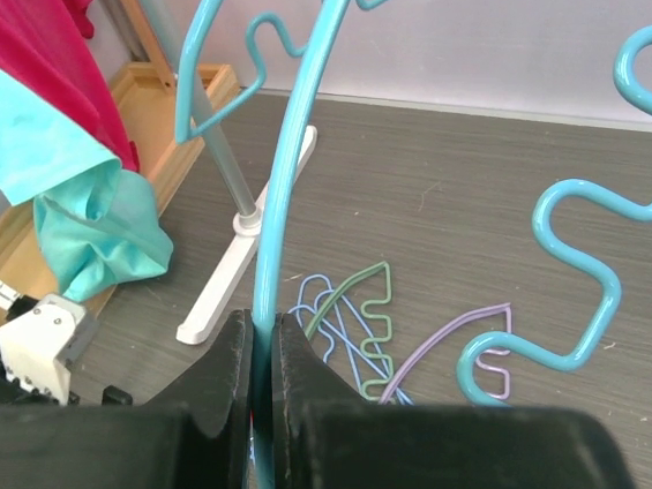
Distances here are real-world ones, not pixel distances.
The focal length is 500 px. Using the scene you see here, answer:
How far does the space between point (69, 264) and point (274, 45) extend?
1.544 ft

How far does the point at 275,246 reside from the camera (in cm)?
12.5

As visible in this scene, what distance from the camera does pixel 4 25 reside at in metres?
0.43

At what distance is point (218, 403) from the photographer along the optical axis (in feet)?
0.25

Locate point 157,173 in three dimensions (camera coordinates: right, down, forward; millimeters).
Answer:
(-249, -104, 717)

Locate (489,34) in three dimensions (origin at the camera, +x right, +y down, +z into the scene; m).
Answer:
(0.208, -0.270, 0.675)

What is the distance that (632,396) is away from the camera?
48.4cm

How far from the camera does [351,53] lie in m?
0.77

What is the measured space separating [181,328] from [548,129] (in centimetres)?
54.2

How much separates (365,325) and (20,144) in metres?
0.39

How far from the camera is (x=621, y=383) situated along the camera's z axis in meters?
0.49

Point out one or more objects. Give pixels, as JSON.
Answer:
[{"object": "teal hanger", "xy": [282, 188]}]

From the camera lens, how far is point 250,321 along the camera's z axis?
0.13m

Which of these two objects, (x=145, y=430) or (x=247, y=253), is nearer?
(x=145, y=430)

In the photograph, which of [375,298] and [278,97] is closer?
[375,298]

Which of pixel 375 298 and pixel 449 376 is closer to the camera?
pixel 449 376

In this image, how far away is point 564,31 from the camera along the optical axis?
0.64 m

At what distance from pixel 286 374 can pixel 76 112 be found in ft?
1.70
